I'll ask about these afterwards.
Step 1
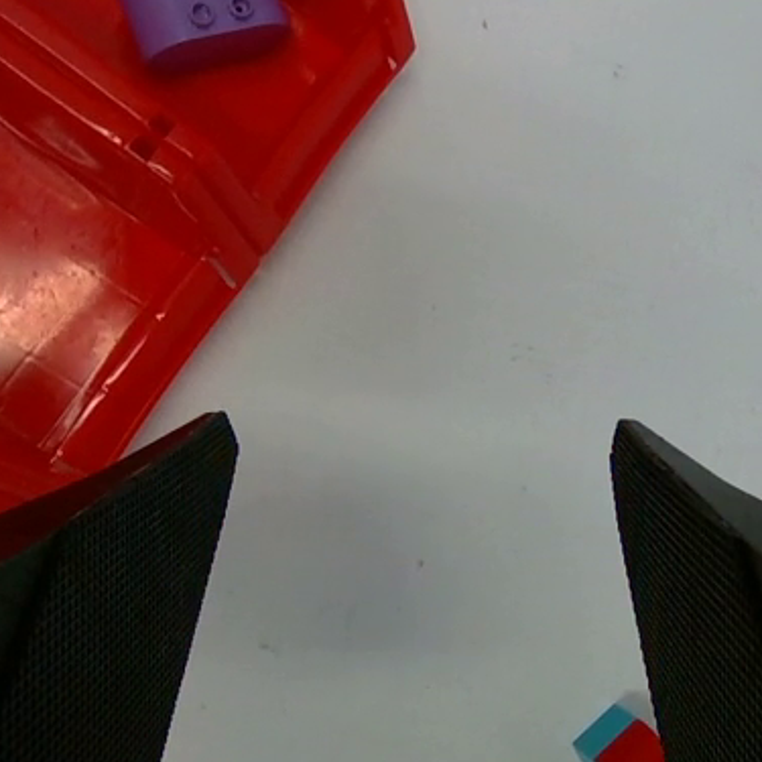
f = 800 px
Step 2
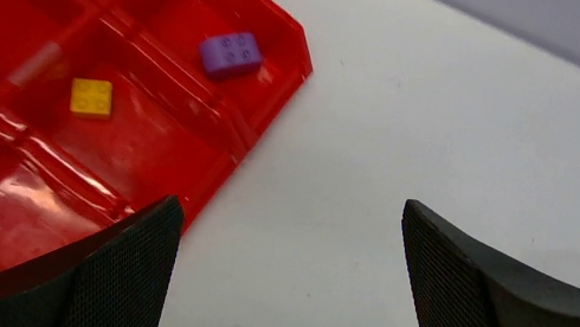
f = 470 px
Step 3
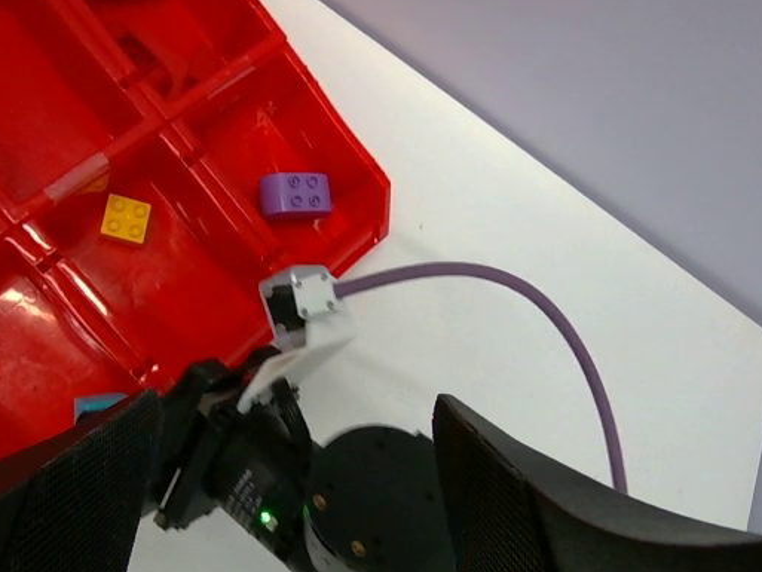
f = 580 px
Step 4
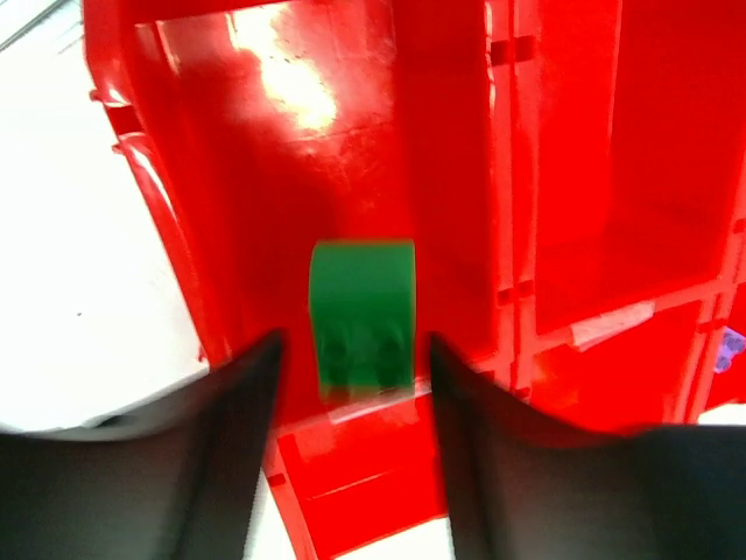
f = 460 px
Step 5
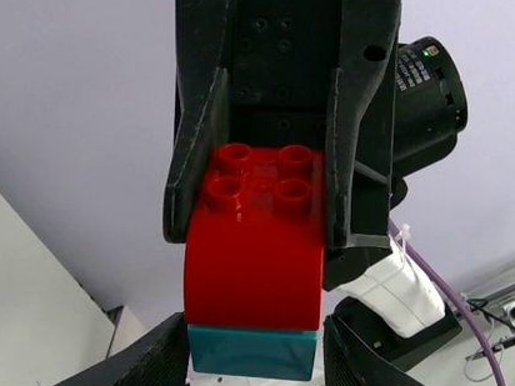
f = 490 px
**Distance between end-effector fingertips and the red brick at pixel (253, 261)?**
4.4cm

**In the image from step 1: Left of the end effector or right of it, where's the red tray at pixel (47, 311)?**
left

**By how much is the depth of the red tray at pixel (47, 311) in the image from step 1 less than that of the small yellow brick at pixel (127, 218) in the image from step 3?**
12.3cm

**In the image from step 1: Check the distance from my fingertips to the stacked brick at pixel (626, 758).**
31.2cm

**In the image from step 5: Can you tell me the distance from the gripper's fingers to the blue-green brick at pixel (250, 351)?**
2.9cm

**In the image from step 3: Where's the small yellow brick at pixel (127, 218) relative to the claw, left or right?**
left

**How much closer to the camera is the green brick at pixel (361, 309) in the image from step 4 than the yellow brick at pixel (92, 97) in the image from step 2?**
29.1cm

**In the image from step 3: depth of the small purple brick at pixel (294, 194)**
47.4cm

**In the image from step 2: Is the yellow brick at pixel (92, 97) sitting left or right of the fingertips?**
left

